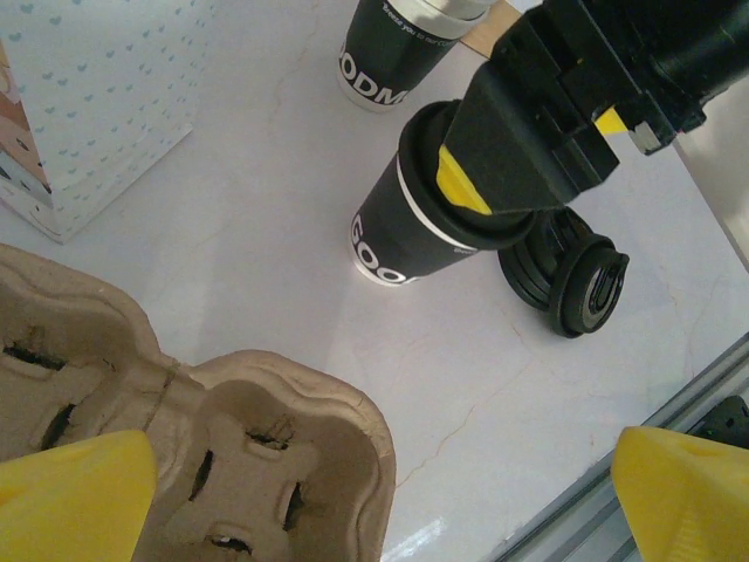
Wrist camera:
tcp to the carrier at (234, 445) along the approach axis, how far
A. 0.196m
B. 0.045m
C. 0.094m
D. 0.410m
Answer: C. 0.094m
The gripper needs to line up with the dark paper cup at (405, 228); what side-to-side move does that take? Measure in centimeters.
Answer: Right by 1.4cm.
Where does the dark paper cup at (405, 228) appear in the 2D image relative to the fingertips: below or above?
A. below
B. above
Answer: B. above
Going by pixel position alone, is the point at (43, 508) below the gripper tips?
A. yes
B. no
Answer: A. yes
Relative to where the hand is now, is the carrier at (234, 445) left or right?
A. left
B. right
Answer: A. left
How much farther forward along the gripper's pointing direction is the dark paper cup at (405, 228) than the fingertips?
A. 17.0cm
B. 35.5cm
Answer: A. 17.0cm
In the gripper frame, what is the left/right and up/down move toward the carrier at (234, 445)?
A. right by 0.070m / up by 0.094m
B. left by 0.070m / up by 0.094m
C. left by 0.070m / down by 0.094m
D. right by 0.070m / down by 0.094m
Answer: C. left by 0.070m / down by 0.094m
